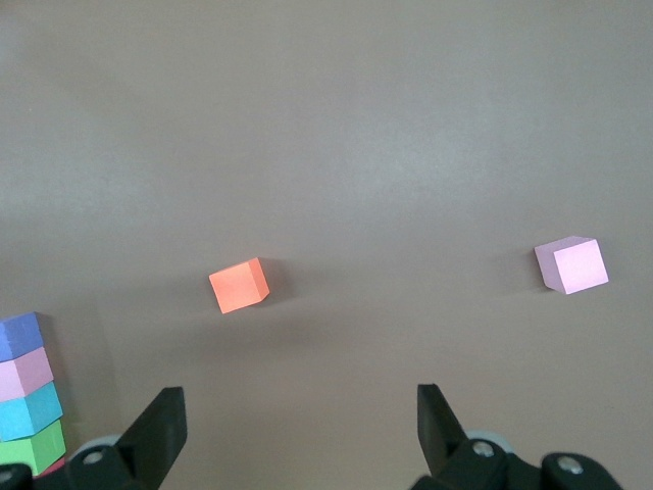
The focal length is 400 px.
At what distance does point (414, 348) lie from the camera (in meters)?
0.615

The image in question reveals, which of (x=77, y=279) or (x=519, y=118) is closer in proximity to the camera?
(x=519, y=118)

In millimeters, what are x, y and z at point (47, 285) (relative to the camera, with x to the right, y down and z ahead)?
(-464, 64, 644)

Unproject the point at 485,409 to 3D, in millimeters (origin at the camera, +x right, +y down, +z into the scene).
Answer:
(246, 257, 617)

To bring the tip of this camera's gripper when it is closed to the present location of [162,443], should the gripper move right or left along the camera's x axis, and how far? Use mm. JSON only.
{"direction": "left", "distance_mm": 44}

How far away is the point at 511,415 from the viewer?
0.616m

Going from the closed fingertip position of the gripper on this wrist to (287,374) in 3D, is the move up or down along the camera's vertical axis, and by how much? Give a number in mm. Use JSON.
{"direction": "down", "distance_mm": 145}

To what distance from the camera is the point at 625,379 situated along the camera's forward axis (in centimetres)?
59.8

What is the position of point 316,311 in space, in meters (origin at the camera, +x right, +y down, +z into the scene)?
(-0.019, 0.102, 0.619)

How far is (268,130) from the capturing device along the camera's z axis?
59.5 cm

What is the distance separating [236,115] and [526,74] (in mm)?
430

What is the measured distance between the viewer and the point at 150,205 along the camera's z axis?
0.619 meters

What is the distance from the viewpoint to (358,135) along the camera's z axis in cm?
58.8

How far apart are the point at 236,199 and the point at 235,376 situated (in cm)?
28.4

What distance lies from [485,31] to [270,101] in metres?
0.326

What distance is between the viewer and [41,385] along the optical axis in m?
0.636

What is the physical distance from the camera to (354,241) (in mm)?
604

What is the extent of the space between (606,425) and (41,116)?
3.305 feet

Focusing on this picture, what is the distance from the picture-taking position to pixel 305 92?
0.586 m

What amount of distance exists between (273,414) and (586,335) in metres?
0.503

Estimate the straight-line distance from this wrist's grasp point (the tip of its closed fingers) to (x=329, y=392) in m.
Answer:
0.499

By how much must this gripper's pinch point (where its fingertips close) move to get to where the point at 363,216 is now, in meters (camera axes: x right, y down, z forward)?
(0.063, -0.105, 0.436)

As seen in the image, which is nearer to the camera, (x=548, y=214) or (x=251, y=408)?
(x=548, y=214)

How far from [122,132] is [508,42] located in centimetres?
59.1

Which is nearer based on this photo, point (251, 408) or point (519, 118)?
point (519, 118)
